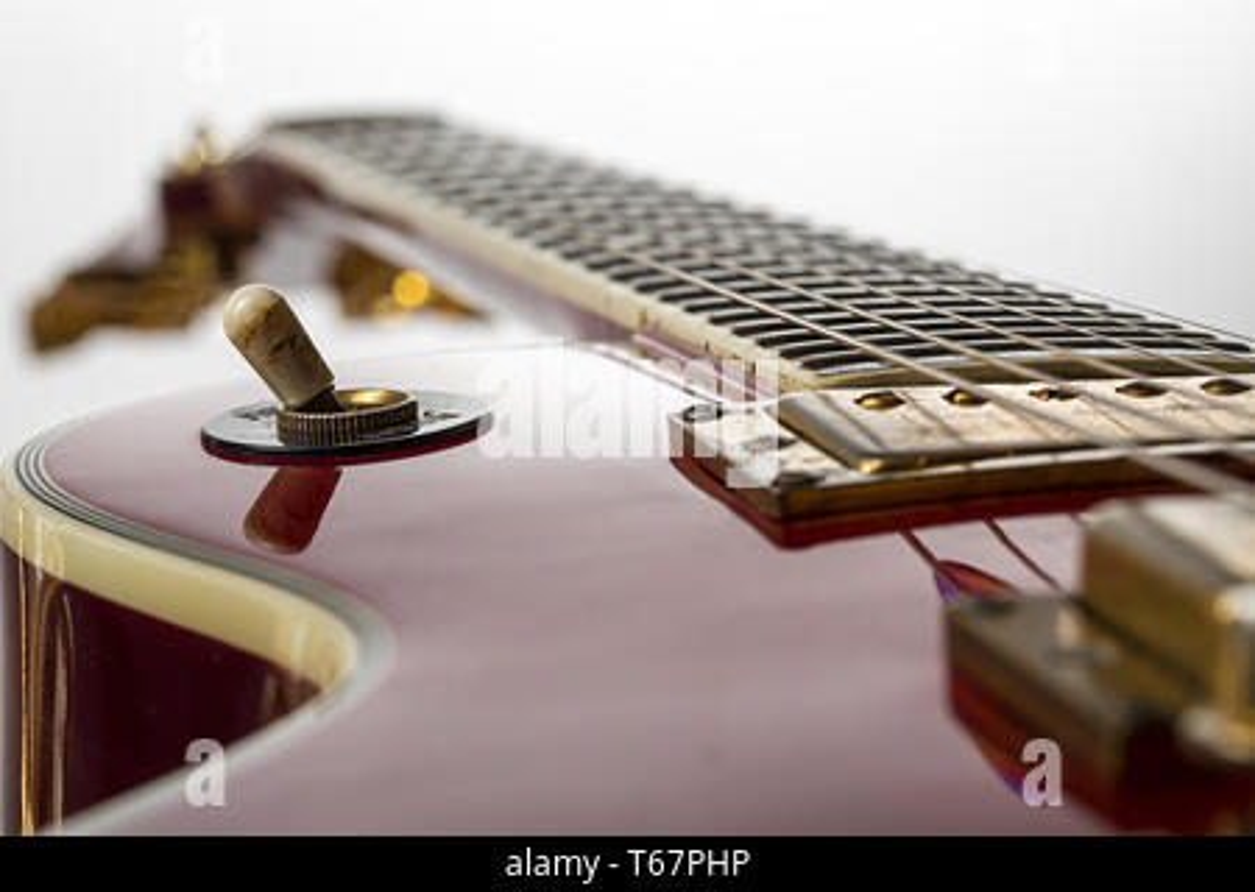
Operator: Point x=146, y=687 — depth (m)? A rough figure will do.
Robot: Roughly 0.29 m.
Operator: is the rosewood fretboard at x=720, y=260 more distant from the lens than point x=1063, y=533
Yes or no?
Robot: Yes.
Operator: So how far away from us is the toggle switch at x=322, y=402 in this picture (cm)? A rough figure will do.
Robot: Roughly 33 cm.
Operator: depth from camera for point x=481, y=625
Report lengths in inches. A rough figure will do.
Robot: Roughly 10 in.
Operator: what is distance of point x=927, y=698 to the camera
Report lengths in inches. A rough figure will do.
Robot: Roughly 10 in.
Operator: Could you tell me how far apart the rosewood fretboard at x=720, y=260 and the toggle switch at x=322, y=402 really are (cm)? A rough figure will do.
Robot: Roughly 9 cm.
